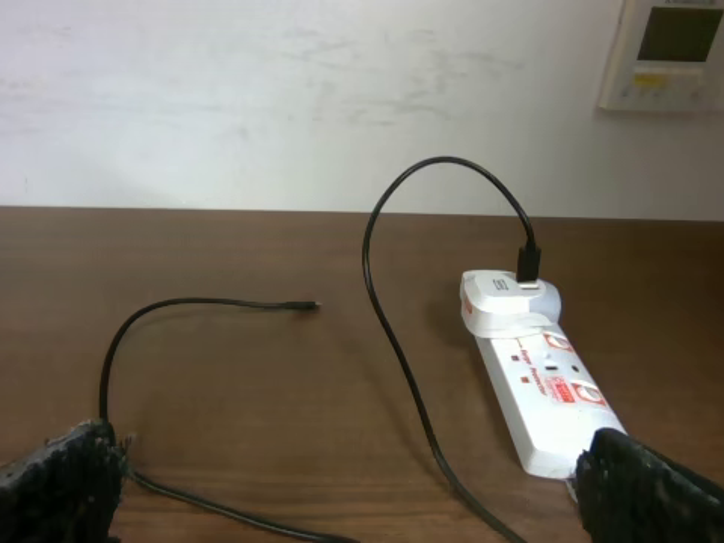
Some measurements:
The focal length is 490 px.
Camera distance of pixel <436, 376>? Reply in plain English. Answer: Roughly 371 mm from the viewpoint.
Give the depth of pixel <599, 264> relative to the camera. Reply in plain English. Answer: Somewhere near 548 mm.
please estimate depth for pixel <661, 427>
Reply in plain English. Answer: Pixel <661, 427> sits about 337 mm away.
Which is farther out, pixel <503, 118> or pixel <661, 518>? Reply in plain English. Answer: Pixel <503, 118>, by depth.
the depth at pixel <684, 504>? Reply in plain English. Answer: That's 68 mm.
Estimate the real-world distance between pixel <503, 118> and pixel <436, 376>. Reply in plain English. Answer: It's about 358 mm.
